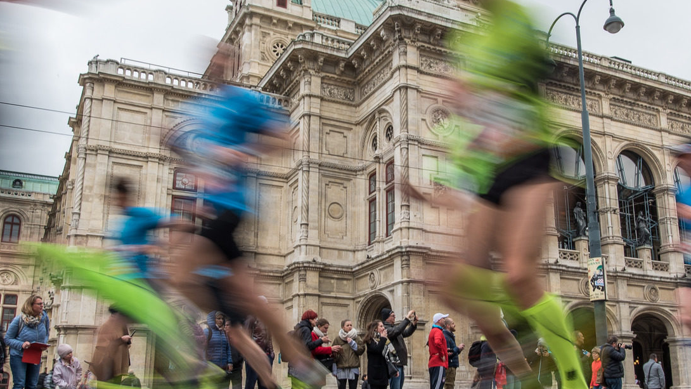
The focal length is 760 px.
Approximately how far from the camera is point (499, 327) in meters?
4.23

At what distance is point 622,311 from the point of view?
1072 inches

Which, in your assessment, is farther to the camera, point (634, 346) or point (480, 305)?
point (634, 346)

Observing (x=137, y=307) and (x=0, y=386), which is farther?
(x=0, y=386)

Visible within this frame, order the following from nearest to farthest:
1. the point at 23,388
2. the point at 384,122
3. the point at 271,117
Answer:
the point at 271,117
the point at 23,388
the point at 384,122

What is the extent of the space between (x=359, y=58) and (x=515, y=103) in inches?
987

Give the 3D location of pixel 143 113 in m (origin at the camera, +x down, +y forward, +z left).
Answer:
(-3.11, 29.28, 7.68)

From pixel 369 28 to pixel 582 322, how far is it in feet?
41.3

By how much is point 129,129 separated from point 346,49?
8745 mm

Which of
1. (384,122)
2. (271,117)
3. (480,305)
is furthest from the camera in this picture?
(384,122)

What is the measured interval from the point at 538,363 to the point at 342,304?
16.6m

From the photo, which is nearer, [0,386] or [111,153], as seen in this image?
[0,386]

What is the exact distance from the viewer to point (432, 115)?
1004 inches

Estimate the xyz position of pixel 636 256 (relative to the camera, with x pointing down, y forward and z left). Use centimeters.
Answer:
(237, 2913, -1118)

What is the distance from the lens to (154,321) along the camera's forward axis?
5.66 m

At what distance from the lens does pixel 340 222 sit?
28.1 meters

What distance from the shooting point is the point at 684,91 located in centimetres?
3162

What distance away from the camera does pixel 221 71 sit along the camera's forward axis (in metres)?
5.52

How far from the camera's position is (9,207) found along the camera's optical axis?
159 ft

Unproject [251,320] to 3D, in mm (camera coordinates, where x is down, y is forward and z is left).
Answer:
(1334, 8274, 1001)

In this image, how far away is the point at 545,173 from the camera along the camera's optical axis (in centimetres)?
407

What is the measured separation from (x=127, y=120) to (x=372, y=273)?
428 inches

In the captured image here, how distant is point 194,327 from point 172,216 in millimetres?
1498
